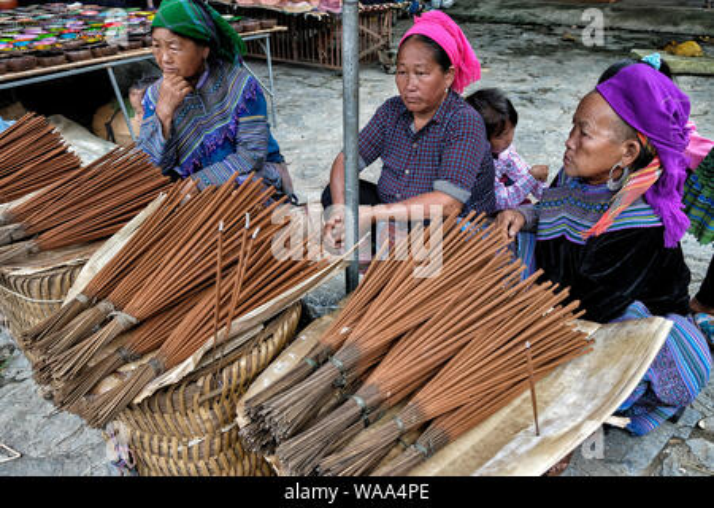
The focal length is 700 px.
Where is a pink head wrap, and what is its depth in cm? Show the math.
Location: (449, 45)
Endpoints: (424, 13), (476, 80)
Span in the image = sqrt((476 - 424)^2 + (80 - 13)^2) = 85 px
True span: about 16.2 cm
Distance = focal length * true span / span in the image = 700 * 16.2 / 85 = 133.4 cm
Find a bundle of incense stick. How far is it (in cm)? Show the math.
Location: (426, 353)
Endpoints: (283, 464), (537, 273)
Span in the image = sqrt((537 - 283)^2 + (464 - 273)^2) = 318 px
True span: about 43.1 cm
Distance = focal length * true span / span in the image = 700 * 43.1 / 318 = 94.9 cm
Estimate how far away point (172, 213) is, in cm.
115.7
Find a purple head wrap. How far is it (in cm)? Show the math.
Location: (660, 130)
Endpoints: (637, 64), (683, 235)
Span in the image = sqrt((683 - 637)^2 + (235 - 64)^2) = 177 px
True span: about 29.4 cm
Distance = focal length * true span / span in the image = 700 * 29.4 / 177 = 116.3 cm
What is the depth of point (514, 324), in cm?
96.8
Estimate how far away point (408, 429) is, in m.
0.904
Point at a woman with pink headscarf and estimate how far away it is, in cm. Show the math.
Location: (422, 135)
Endpoints: (340, 243), (457, 26)
Span in the image = sqrt((457 - 340)^2 + (243 - 26)^2) = 247 px
True span: about 49.0 cm
Distance = focal length * true span / span in the image = 700 * 49.0 / 247 = 138.9 cm
